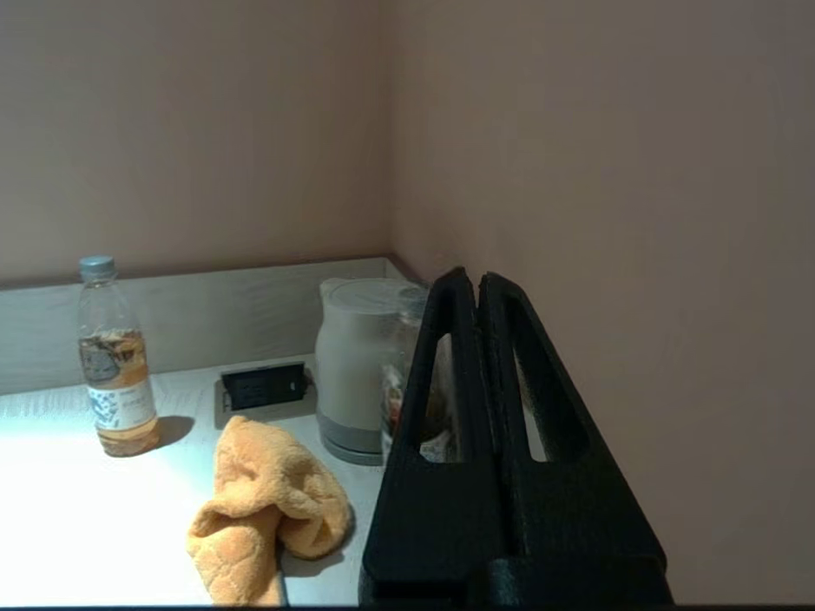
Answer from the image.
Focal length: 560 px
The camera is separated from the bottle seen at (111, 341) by 60.4 cm.
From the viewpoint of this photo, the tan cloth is 46.8 cm away.
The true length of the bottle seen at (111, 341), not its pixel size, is 23.1 cm.
